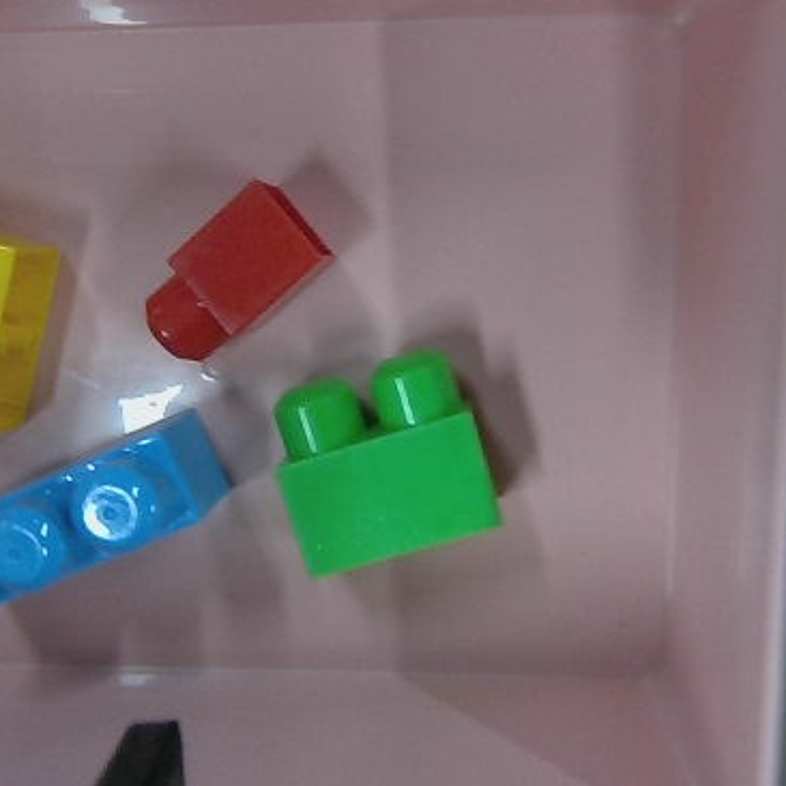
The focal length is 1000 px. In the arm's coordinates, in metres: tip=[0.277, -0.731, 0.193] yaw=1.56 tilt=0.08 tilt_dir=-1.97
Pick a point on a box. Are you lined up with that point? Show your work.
Box: pixel (525, 80)
Going straight down, the gripper lands at: (483, 528)
Error right in the image ≈ 0.015 m
Error up in the image ≈ 0.140 m
Image right, in the arm's axes = (cos(yaw), sin(yaw)) = (cos(1.56), sin(1.56)) = (0.011, 1.000)
Image up, in the arm's axes = (-sin(yaw), cos(yaw)) = (-1.000, 0.011)
Move = error right · image right + error up · image up = 0.015 · (0.011, 1.000) + 0.140 · (-1.000, 0.011) = (-0.140, 0.017) m
New position = tip + move = (0.277, -0.731) + (-0.140, 0.017) = (0.137, -0.714) m
Distance to move = √((-0.140)² + 0.017²) = 0.141 m
Lined up (within 0.02 m)? 0.141 ≥ 0.02, so no
